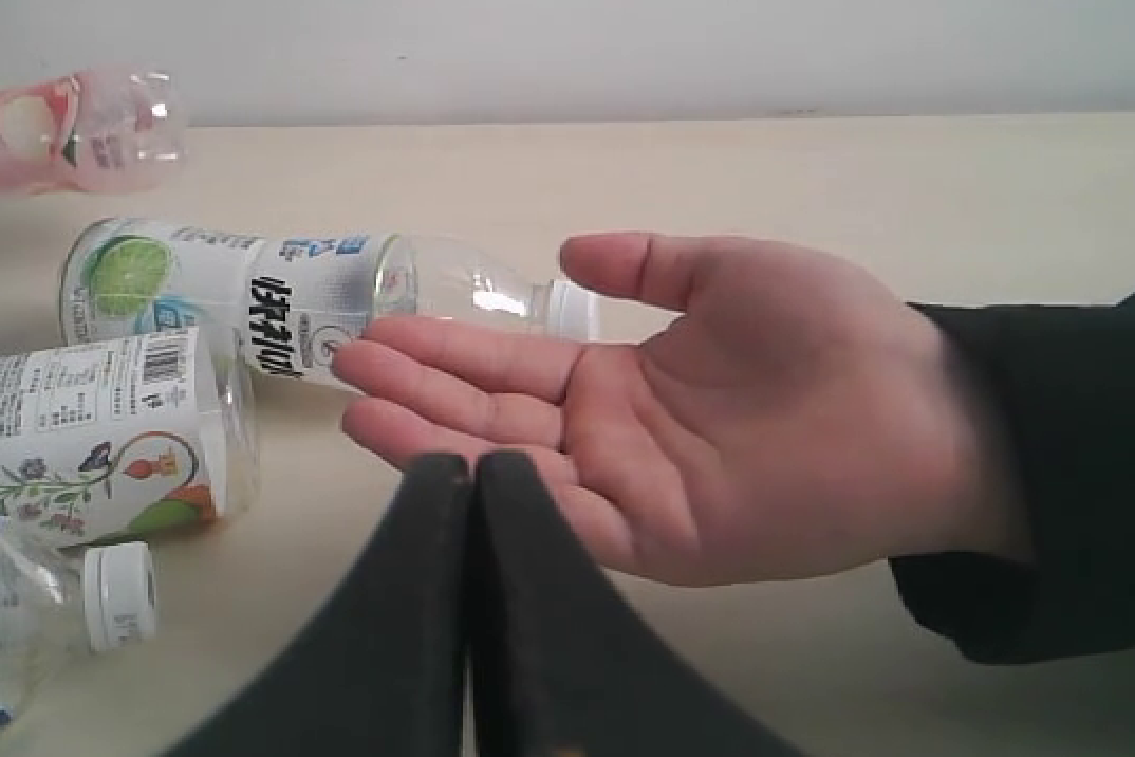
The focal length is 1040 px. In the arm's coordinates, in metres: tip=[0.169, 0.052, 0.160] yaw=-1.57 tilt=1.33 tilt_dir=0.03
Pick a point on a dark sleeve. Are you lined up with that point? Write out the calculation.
Dark sleeve: pixel (1040, 472)
Spot straight below the gripper: below the image
Error right in the image: about 0.113 m
Error up in the image: about 0.068 m
Image right, in the arm's axes = (cos(yaw), sin(yaw)) = (cos(-1.57), sin(-1.57)) = (0.001, -1.000)
Image up, in the arm's axes = (-sin(yaw), cos(yaw)) = (1.000, 0.001)
Move = error right * image right + error up * image up = 0.113 * (0.001, -1.000) + 0.068 * (1.000, 0.001) = (0.068, -0.113) m
Target = tip + move = (0.169, 0.052) + (0.068, -0.113) = (0.237, -0.061) m
Distance to move = sqrt(0.068^2 + (-0.113)^2) = 0.132 m
Lined up (within 0.02 m)? 0.132 >= 0.02, so no
